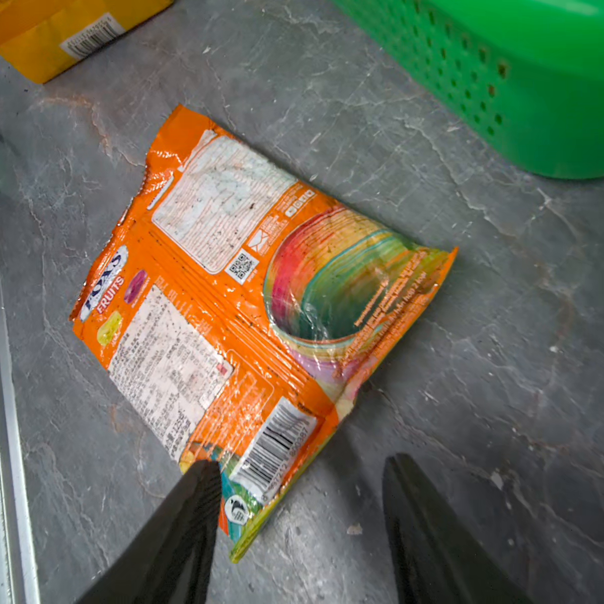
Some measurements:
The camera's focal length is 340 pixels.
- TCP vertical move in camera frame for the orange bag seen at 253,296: Up.
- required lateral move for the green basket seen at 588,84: Right.
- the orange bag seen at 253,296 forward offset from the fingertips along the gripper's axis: 6 centimeters.
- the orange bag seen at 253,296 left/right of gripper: Left.
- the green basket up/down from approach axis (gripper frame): Up 9 centimeters.
